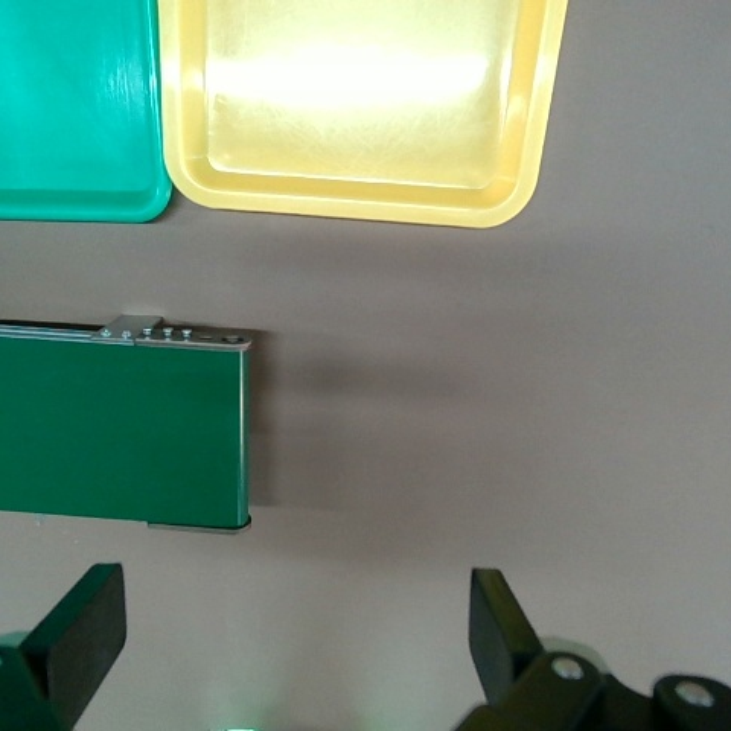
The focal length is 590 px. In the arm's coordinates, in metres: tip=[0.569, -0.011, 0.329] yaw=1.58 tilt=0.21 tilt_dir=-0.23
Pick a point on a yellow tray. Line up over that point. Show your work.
Yellow tray: at (387, 110)
Spot straight below the gripper: (344, 313)
Error right in the picture ≈ 0.033 m
Error up in the picture ≈ 0.152 m
Picture right, in the arm's axes = (cos(yaw), sin(yaw)) = (cos(1.58), sin(1.58)) = (-0.009, 1.000)
Picture up, in the arm's axes = (-sin(yaw), cos(yaw)) = (-1.000, -0.009)
Move = error right · picture right + error up · picture up = 0.033 · (-0.009, 1.000) + 0.152 · (-1.000, -0.009) = (-0.152, 0.032) m
Target = tip + move = (0.569, -0.011) + (-0.152, 0.032) = (0.417, 0.021) m
Length of the move = √((-0.152)² + 0.032²) = 0.155 m
Lined up before the move (within 0.02 m)? 0.155 ≥ 0.02, so no
